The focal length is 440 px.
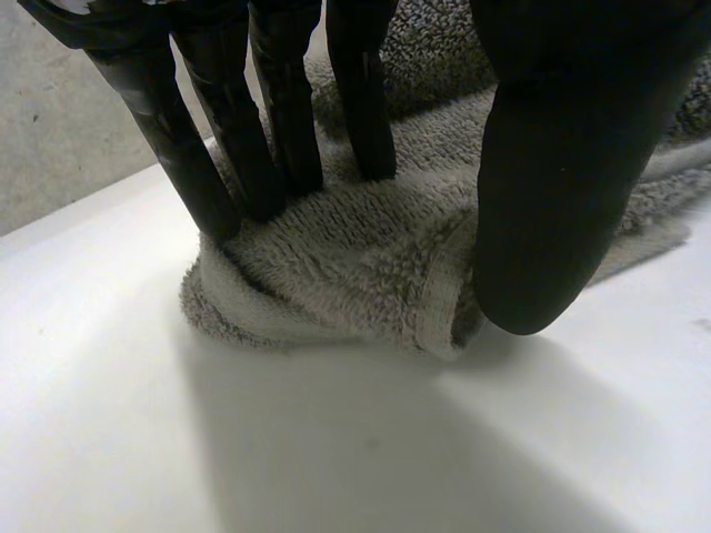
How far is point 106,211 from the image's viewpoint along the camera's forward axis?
0.491 meters

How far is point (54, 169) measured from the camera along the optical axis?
520mm

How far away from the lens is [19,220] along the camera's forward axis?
0.517 meters

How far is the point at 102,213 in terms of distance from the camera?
1.602 feet

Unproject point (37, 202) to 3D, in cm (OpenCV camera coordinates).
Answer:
(-38.5, -8.2, 52.1)

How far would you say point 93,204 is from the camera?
51.5 centimetres

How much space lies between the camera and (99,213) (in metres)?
0.490

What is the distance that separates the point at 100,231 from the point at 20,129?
0.166 m

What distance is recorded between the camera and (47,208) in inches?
20.76

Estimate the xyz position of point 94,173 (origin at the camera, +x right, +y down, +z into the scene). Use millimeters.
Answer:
(-328, -121, 543)

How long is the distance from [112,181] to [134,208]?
0.349 feet

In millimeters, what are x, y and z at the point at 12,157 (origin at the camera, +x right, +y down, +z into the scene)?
(-395, -130, 497)

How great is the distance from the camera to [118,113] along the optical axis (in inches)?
21.11

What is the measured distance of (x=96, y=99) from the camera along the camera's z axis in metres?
0.521
